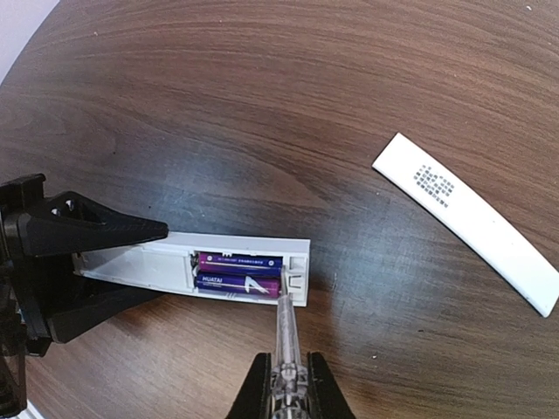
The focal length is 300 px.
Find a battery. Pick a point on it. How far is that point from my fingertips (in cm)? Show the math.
Where the fingertips would meet: at (288, 366), depth ~ 9.2 cm
Battery: at (265, 287), depth ~ 14.1 cm
Forward = object depth - fingertip depth = 14.1 - 9.2 = 4.9 cm
Right of the fingertips ~ -1.1 cm
Down from the fingertips ~ -1.6 cm
Straight-line distance = sqrt(forward**2 + right**2 + down**2) = sqrt(4.9**2 + (-1.1)**2 + (-1.6)**2) = 5.3 cm
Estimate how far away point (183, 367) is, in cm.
16.0
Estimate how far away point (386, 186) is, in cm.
16.8
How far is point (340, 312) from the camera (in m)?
0.15
